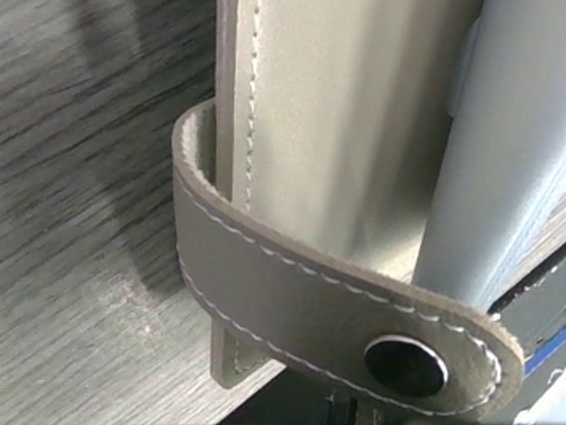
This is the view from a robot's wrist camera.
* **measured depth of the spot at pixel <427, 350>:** 7.6 cm
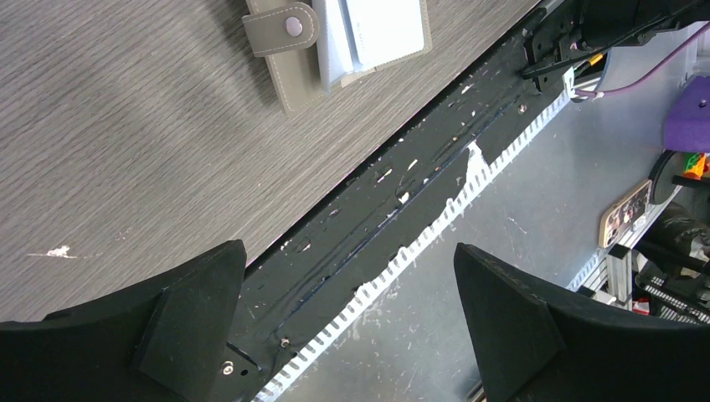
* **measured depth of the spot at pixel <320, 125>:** 28.5 cm
